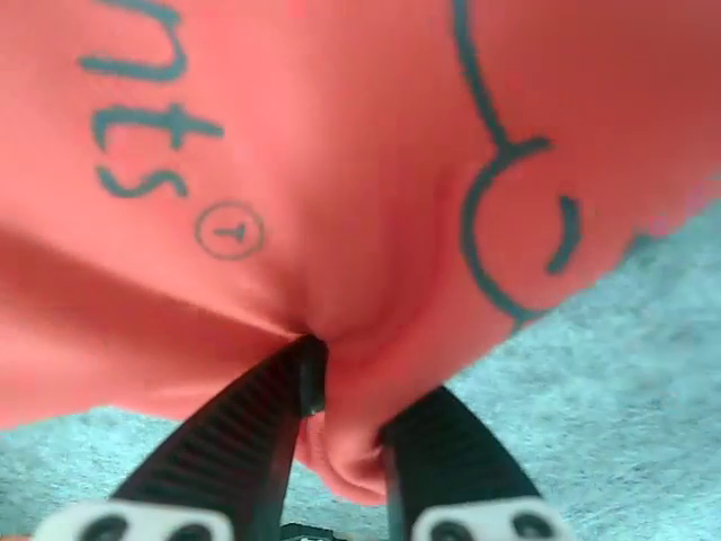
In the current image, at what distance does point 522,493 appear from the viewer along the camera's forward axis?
0.082 m

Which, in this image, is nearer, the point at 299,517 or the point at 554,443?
the point at 554,443

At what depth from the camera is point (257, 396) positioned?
105 mm

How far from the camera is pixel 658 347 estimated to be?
0.126m

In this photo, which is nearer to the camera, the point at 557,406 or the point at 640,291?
the point at 640,291

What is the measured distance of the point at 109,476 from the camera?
0.201 m

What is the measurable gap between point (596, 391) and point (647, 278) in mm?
48

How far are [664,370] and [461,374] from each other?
0.052m

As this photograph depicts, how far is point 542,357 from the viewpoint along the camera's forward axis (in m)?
0.131

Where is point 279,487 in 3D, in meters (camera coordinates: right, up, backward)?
(-0.017, -0.040, -0.095)

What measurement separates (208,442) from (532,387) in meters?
0.090

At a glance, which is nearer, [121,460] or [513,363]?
[513,363]

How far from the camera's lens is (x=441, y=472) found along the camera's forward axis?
0.286ft

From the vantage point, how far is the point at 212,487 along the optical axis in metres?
0.082

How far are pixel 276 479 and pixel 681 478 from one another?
0.540ft

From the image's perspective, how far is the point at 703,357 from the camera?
0.129m

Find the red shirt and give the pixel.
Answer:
(337,202)

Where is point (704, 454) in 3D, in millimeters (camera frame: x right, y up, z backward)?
(112, -62, -171)
